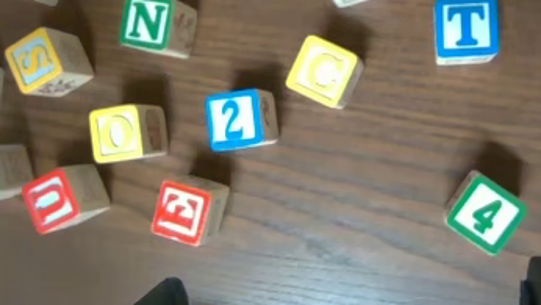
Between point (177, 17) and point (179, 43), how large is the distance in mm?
15

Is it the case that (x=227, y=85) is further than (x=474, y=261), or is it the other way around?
(x=227, y=85)

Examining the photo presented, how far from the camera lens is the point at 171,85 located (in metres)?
0.319

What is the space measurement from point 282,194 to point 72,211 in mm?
119

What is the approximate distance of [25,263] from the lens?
1.165ft

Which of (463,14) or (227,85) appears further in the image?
(227,85)

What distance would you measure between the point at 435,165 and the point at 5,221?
0.278 metres

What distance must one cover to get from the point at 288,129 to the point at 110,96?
0.384ft

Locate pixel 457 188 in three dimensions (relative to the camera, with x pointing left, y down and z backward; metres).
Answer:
(-0.103, 0.020, -0.270)

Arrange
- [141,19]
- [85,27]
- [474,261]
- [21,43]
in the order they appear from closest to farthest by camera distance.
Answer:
[474,261] < [141,19] < [21,43] < [85,27]

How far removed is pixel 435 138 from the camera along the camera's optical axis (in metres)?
0.272

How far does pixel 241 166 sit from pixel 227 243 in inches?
1.84

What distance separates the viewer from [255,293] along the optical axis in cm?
30.8

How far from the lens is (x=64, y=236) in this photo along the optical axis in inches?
13.60

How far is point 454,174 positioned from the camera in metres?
0.270

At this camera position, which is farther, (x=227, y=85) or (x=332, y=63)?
(x=227, y=85)

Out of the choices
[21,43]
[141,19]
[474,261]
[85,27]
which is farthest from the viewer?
[85,27]

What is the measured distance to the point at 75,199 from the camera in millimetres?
307

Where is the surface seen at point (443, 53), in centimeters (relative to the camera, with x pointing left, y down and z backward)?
(-8.6, -4.9, -24.1)

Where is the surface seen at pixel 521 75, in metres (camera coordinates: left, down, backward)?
(-0.136, -0.041, -0.257)

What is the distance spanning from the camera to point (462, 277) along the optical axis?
0.271 meters

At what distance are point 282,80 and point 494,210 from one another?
0.138m

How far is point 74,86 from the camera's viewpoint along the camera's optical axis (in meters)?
0.335
